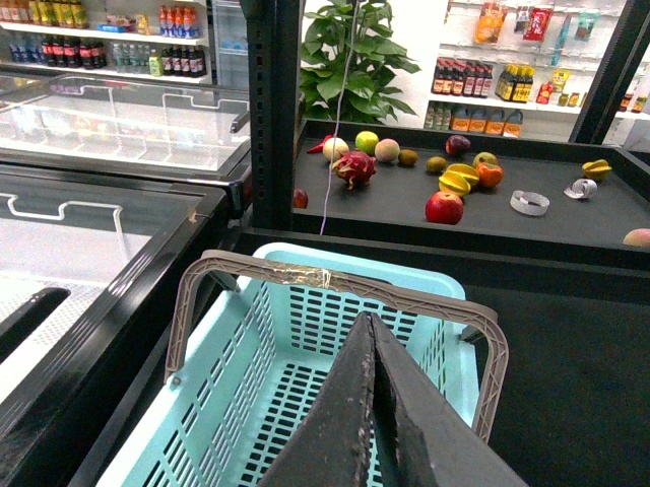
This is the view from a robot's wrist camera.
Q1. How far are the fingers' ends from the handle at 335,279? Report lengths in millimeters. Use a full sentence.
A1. The distance separating the handle at 335,279 from the fingertips is 229 mm.

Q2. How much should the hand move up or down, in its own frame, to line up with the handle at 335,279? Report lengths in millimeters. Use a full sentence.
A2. In the tool frame, the vertical correction needed to align with the handle at 335,279 is 118 mm down.

